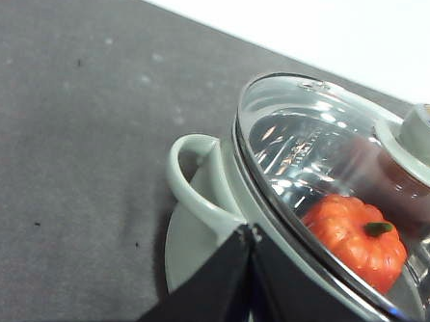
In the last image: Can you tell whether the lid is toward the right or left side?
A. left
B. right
B. right
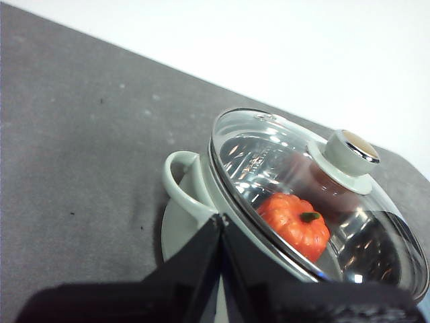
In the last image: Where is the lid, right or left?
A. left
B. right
B. right
